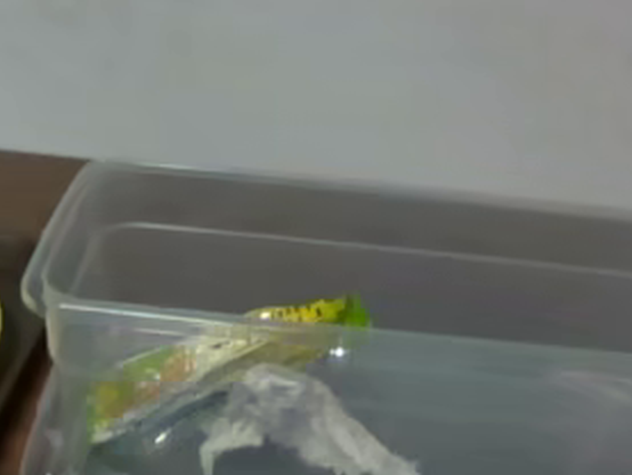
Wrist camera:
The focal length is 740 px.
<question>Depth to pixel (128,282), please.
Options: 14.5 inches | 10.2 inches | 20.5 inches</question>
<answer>14.5 inches</answer>
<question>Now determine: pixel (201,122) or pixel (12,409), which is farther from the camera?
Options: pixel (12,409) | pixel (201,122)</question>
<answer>pixel (201,122)</answer>
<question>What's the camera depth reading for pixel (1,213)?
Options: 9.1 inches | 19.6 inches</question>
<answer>19.6 inches</answer>
